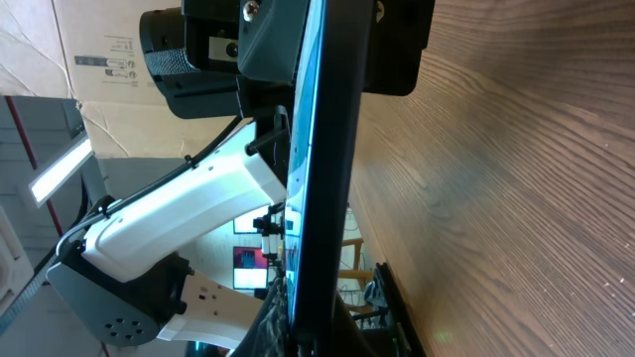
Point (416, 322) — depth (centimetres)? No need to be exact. 46
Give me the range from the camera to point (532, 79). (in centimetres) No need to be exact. 27
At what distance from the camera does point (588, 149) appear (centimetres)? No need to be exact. 22
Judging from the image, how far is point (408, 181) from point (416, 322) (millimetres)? 205
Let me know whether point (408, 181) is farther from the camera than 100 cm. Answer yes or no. no
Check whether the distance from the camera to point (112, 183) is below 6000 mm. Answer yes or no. yes
